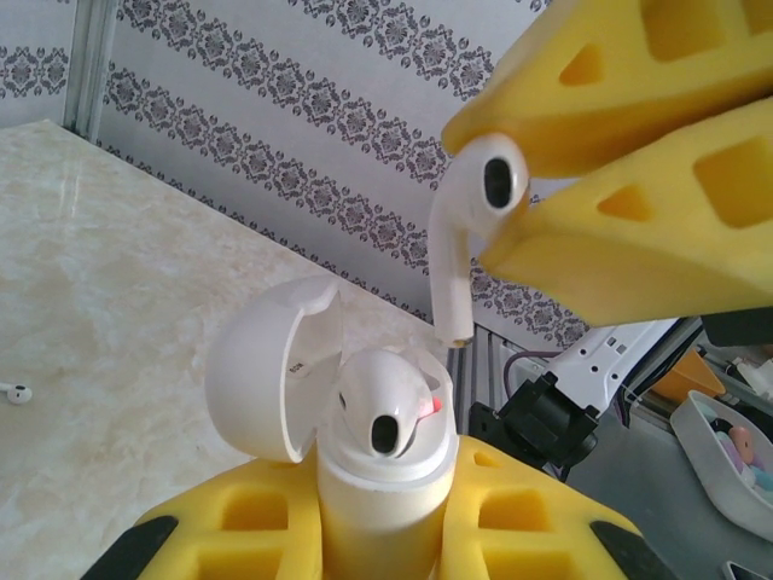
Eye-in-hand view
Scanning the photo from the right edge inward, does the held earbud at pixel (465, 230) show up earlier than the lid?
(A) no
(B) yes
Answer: (B)
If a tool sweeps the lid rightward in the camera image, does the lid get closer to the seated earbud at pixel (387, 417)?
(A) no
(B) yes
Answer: (B)
